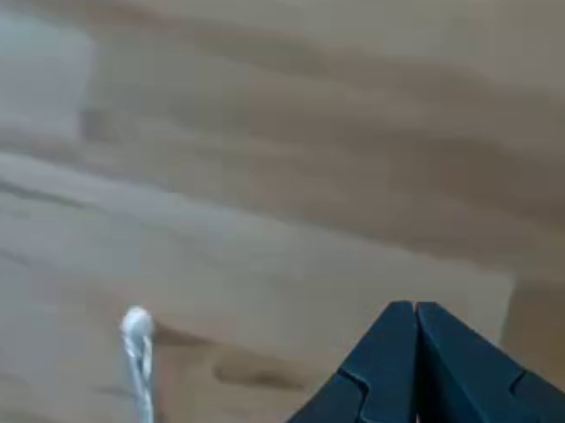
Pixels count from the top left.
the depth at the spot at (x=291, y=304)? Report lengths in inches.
~6.8 in
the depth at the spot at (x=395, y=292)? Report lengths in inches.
~6.4 in
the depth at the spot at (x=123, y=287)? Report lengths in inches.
~7.5 in
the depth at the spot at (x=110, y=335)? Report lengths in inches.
~7.6 in
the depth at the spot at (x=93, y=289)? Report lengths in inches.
~7.6 in
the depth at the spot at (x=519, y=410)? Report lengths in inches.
~2.4 in
